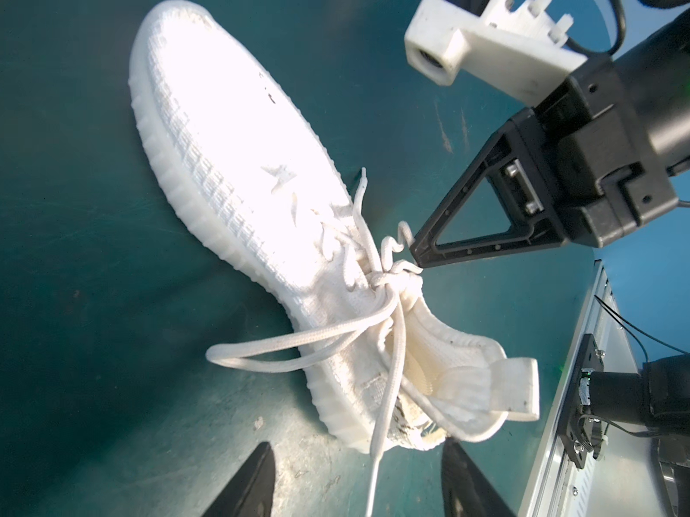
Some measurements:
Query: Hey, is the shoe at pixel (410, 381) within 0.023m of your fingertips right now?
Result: nope
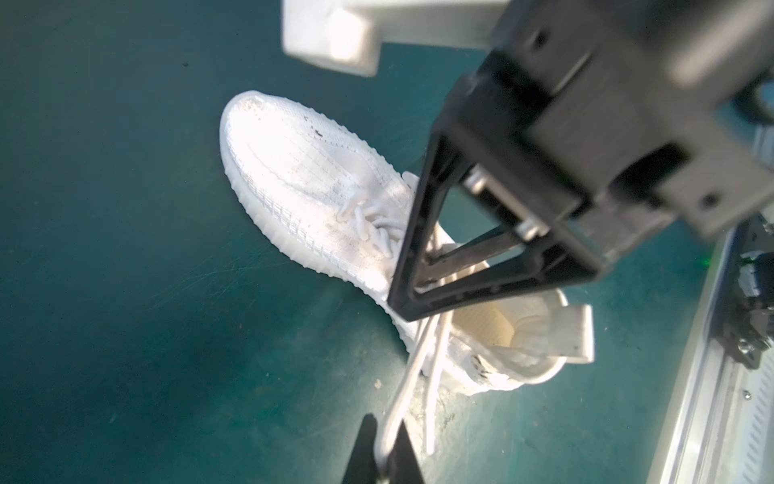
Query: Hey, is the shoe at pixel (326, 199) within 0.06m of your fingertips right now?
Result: nope
